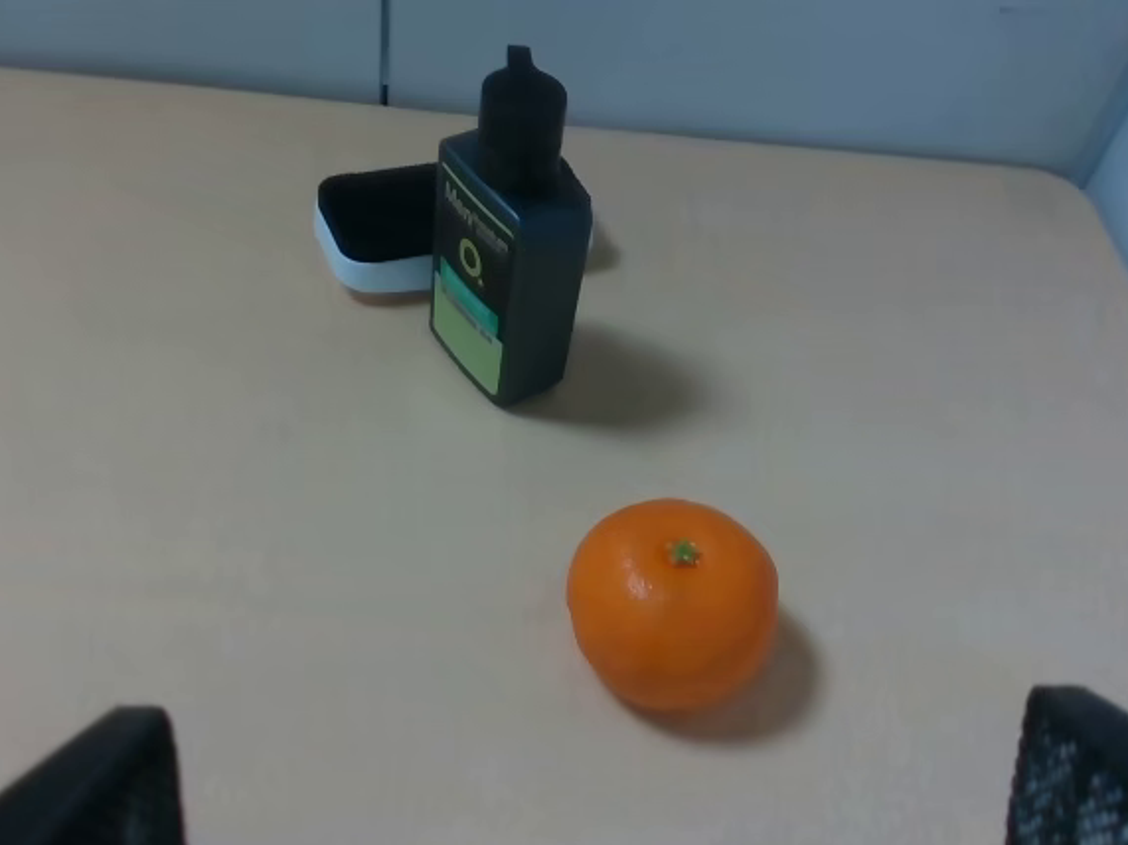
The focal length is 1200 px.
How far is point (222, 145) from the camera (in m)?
0.615
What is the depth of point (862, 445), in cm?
54.0
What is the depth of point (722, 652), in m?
0.401
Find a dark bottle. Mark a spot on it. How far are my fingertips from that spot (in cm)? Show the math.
Where the fingertips would meet: pixel (585, 774), depth ≈ 12.0 cm
Dark bottle: pixel (514, 208), depth ≈ 45.2 cm
Ahead = object depth − fingertip depth = 45.2 − 12.0 = 33.2 cm
Right of the fingertips ≈ -2.0 cm
Down from the fingertips ≈ -13.0 cm
Straight-line distance = √(ahead² + right² + down²) = √(33.2² + (-2.0)² + (-13.0)²) = 35.7 cm
